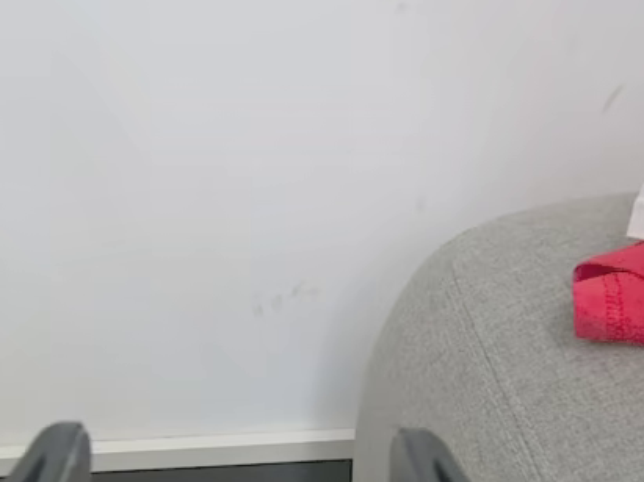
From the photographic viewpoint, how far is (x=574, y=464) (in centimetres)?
26.4

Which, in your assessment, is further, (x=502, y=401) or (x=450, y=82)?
(x=450, y=82)

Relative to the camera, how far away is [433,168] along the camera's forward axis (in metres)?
0.567

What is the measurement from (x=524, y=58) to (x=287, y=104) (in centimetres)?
15.6

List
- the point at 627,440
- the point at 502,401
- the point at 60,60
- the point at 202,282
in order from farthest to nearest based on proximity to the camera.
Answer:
1. the point at 202,282
2. the point at 60,60
3. the point at 502,401
4. the point at 627,440

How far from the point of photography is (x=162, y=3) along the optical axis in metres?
0.502

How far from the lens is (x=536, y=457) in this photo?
10.84 inches

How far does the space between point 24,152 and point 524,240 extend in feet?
1.115

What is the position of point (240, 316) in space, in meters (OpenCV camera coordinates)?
(-0.066, 0.060, 0.606)

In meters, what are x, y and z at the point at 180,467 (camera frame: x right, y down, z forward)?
(-0.127, 0.200, 0.653)

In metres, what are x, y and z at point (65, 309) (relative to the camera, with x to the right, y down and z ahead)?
(-0.203, 0.051, 0.586)

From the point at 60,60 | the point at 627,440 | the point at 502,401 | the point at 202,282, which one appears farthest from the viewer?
the point at 202,282

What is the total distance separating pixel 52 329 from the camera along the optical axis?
0.594 metres

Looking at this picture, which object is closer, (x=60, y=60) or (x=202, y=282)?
(x=60, y=60)

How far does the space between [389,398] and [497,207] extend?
23.1 cm

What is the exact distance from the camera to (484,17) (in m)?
0.528

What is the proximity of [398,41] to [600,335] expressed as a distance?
0.284 metres

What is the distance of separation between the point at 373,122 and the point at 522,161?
0.365ft

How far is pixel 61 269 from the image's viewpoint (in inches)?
22.51

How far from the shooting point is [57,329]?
59.5 centimetres

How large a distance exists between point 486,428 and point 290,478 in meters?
0.415

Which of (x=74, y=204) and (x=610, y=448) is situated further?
(x=74, y=204)

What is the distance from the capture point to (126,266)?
57.6 centimetres
